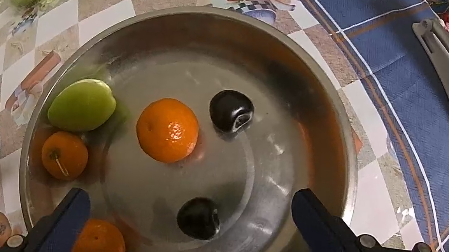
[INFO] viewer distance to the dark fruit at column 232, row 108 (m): 0.147
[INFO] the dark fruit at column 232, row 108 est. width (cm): 2.8
